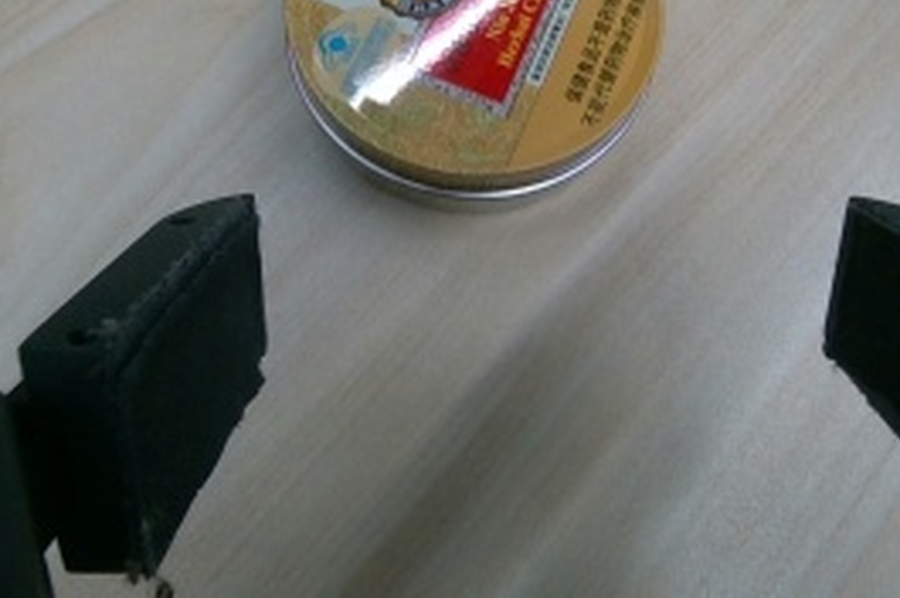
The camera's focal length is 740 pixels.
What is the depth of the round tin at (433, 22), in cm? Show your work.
Physical span ≈ 6.8 cm
Edges: (286, 22), (660, 22)
Span in the image = 660 - 286 = 374 px
Distance = focal length · physical span / span in the image = 740 · 6.8 / 374 = 13.5 cm
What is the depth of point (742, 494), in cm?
13.5
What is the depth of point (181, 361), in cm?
7.3
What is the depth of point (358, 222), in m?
0.146
